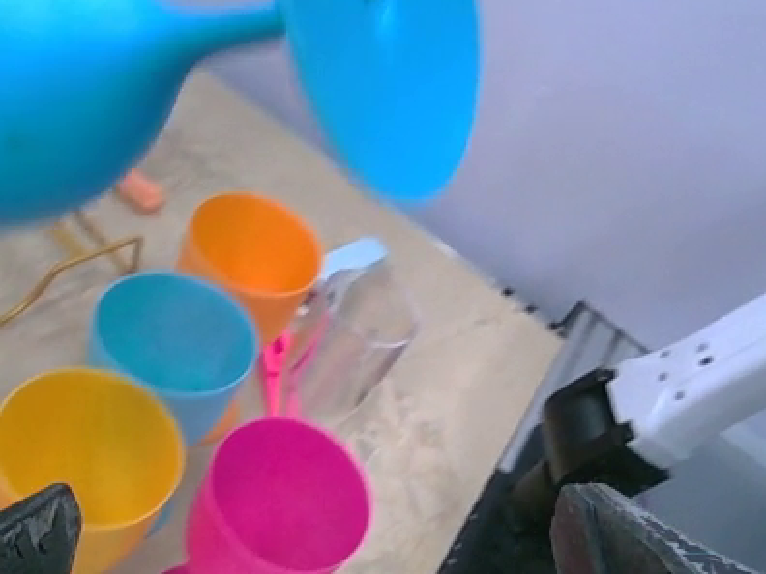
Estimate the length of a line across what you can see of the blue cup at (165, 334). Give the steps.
Actual size ≈ 8.6 cm
Edges: (109, 289), (237, 392)
Apparent size = sqrt((237 - 109)^2 + (392 - 289)^2) = 164 px
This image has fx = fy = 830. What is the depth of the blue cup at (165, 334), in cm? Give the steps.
Distance = focal length * actual size / apparent size = 830 * 8.6 / 164 = 43.5 cm
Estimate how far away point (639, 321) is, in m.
0.848
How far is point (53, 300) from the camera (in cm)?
60.6
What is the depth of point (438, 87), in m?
0.159
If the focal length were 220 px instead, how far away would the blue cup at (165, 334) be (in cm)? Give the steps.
Distance = focal length * actual size / apparent size = 220 * 8.6 / 164 = 11.5 cm
